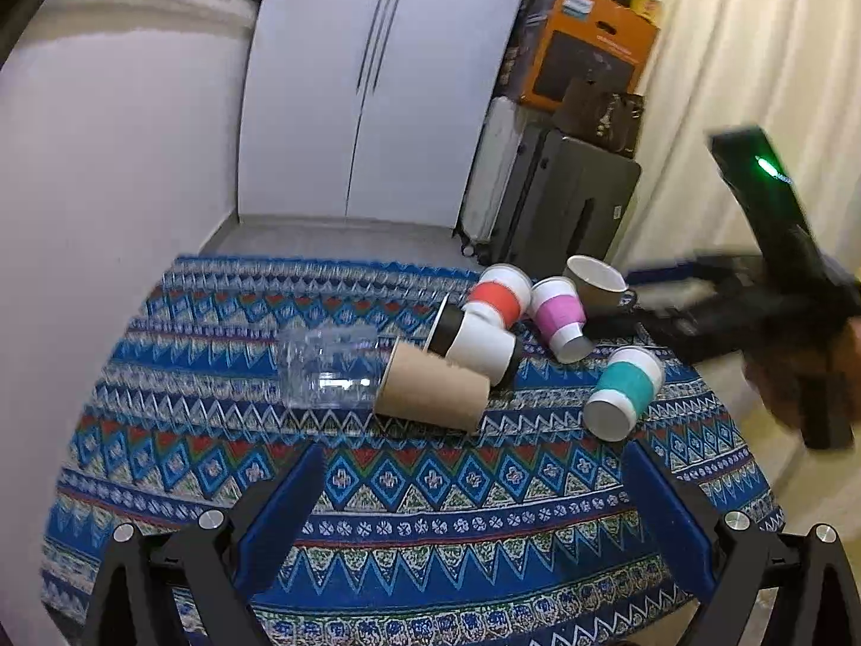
Tapping the pink cup at [555, 310] on its left side as the camera sees it: will that move the pink cup at [555, 310] away from the brown paper cup at [420, 388]? Answer: yes
Suppose someone stood far beyond both objects, looking straight back toward the camera. Which would be farther from them, the pink cup at [555, 310] or the brown paper cup at [420, 388]? Answer: the brown paper cup
From which side of the photo should a sideways-moving cover start so that the brown paper cup at [420, 388] stays visible longer than the teal-banded cup at [631, 382], right or left? Answer: right
